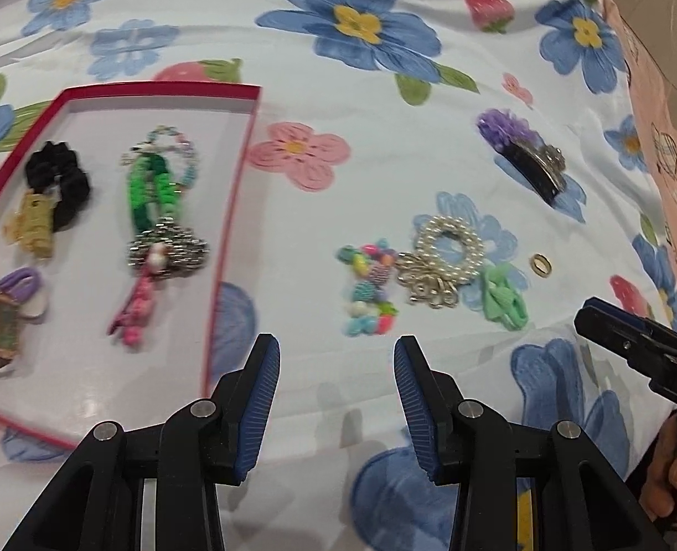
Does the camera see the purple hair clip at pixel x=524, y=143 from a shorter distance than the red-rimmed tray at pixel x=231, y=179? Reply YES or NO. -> NO.
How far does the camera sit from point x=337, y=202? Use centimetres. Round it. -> 25 centimetres.
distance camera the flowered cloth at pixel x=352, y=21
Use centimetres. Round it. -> 39 centimetres.
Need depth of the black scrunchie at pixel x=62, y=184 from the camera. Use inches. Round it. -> 7 inches.
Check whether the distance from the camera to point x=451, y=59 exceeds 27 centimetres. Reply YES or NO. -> YES.
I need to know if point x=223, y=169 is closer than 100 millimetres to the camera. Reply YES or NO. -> NO.
